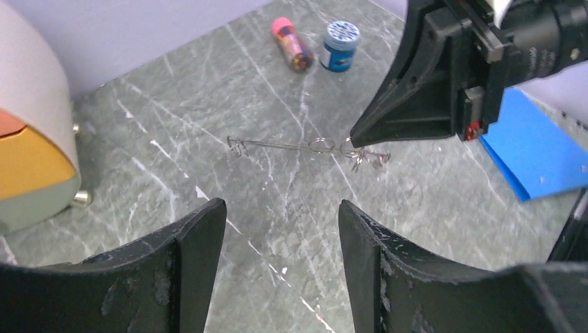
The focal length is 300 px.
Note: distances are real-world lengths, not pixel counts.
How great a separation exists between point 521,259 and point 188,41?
2.239 ft

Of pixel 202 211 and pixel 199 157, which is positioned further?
pixel 199 157

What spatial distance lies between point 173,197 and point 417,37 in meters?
0.37

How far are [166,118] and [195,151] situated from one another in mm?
84

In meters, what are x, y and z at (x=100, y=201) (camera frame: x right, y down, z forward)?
(-0.271, 0.046, 0.416)

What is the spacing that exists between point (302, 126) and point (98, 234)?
1.113 feet

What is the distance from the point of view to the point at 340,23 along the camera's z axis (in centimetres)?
55.2

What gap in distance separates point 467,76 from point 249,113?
1.247 ft

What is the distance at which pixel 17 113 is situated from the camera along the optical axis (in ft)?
0.85

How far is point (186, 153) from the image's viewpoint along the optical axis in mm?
466

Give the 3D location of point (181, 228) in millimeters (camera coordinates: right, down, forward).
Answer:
(-38, 21, 102)

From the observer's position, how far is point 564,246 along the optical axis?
0.44 metres

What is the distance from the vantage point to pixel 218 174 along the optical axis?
0.45 m

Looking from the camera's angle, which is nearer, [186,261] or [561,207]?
[186,261]

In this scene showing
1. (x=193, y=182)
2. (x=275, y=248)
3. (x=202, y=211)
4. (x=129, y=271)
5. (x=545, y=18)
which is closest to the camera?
(x=129, y=271)

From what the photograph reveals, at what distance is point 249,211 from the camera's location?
42.8 centimetres

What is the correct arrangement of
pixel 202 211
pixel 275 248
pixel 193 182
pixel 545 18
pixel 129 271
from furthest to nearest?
pixel 193 182 > pixel 275 248 > pixel 545 18 > pixel 202 211 > pixel 129 271

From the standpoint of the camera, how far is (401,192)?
46.3 cm

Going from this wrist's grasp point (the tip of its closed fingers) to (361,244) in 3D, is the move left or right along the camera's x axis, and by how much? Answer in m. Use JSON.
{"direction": "right", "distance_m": 0.028}

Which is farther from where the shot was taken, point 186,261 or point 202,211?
point 202,211

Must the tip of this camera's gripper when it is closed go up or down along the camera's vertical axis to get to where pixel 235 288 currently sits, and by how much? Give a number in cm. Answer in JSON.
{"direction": "down", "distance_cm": 13.3}

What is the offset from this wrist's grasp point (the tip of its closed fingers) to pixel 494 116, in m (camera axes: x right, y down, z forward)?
(0.143, -0.053, 0.053)

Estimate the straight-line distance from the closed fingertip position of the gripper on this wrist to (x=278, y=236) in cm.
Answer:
27.4

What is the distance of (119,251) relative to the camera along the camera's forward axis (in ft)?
0.28

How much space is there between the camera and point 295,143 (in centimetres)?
49.3

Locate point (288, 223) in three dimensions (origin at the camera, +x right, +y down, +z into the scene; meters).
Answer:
(-0.006, 0.077, 0.423)

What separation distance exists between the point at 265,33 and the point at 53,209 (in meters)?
0.49
